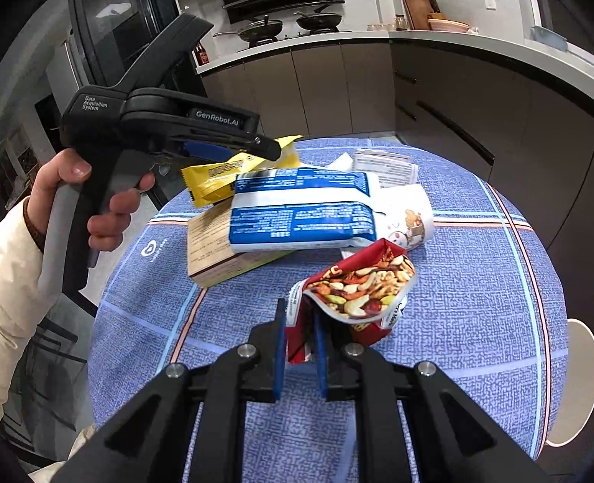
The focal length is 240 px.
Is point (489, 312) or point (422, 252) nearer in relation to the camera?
point (489, 312)

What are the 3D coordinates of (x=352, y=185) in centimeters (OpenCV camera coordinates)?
(4.4, -4.5, 18.1)

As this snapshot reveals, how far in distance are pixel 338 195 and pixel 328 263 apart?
66 mm

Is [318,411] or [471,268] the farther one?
[471,268]

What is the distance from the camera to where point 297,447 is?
0.367 ft

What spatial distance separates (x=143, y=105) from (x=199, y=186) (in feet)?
0.37

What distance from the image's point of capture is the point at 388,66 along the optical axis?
3.684 ft

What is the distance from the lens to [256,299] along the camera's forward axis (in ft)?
0.66

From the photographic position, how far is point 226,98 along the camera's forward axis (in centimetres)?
133.2

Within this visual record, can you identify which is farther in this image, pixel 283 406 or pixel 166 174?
pixel 166 174

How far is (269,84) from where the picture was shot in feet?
4.17

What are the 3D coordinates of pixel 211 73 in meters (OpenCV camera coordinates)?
(-0.564, -1.100, 1.188)

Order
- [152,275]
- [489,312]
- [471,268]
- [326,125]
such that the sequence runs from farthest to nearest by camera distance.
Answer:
[326,125]
[152,275]
[471,268]
[489,312]

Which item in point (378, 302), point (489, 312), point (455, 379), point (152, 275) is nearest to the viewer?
point (378, 302)

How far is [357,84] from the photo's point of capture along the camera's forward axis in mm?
1246

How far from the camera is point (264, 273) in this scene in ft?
0.72

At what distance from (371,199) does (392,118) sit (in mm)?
1596

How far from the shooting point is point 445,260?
0.599 ft

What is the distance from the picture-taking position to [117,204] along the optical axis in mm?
126

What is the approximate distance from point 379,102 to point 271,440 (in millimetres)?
1711

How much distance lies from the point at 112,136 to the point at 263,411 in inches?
7.80

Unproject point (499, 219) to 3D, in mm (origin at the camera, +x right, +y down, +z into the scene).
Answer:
(227, -26, 192)

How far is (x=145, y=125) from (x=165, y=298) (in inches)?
7.16
